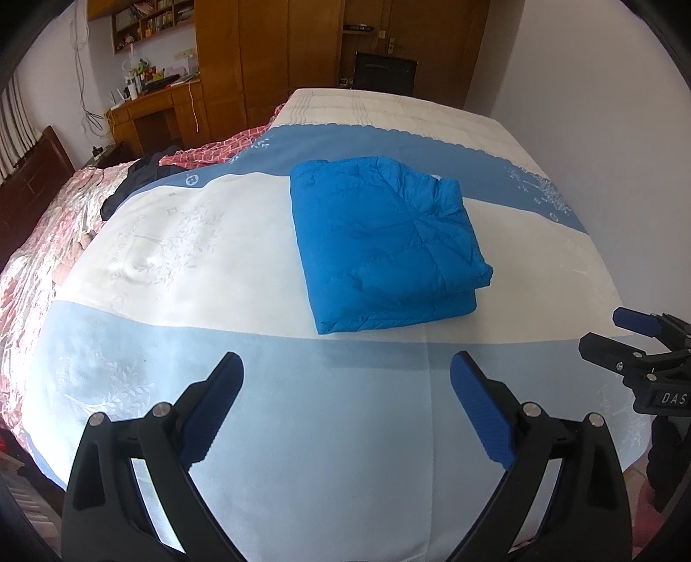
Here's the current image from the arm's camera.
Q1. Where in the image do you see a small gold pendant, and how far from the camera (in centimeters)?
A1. No small gold pendant in view

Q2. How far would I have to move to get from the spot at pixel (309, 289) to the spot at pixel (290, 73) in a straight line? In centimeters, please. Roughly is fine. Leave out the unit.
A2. 198

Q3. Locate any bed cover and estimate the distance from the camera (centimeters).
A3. (301, 431), 25 centimetres

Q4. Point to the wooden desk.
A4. (151, 108)

